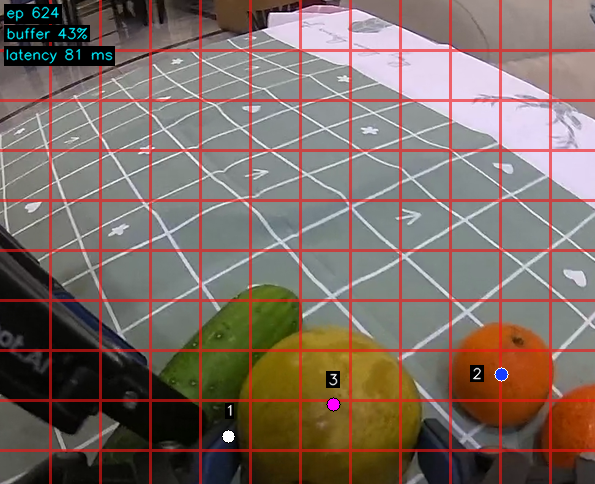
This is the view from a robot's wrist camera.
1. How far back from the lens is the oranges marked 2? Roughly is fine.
~15 cm
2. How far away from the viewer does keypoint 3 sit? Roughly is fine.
~11 cm
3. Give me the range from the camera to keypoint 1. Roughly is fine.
~11 cm
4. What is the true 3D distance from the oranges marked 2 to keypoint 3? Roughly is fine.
~8 cm
